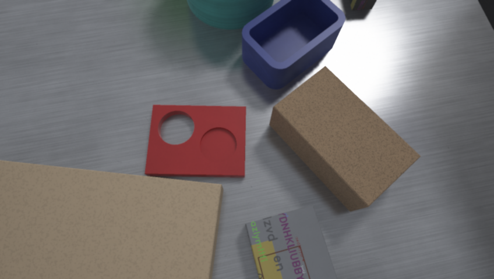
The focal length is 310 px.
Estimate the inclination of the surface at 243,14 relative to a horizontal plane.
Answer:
87°
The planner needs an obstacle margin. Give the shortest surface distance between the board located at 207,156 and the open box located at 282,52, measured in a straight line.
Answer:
3 cm
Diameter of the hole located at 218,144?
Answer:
3 cm
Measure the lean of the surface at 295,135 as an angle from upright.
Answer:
0°
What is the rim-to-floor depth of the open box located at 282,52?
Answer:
3 cm
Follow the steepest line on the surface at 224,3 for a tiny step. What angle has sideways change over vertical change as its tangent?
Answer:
3°
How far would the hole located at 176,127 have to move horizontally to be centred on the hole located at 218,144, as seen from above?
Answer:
4 cm
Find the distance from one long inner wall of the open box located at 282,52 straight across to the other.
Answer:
4 cm
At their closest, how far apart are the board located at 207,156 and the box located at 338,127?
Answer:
2 cm
